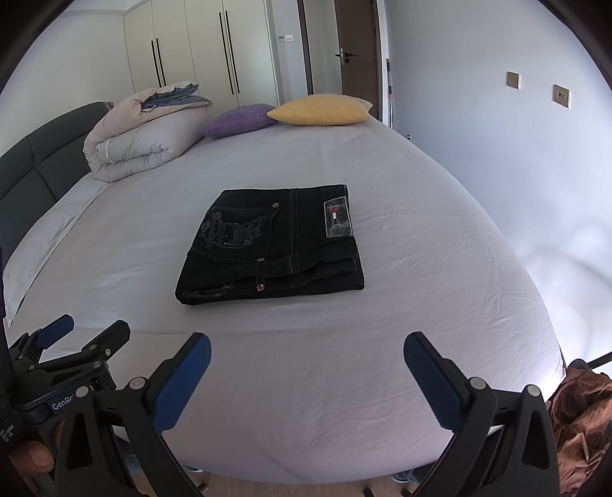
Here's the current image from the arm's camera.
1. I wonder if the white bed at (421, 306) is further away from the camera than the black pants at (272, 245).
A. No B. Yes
A. No
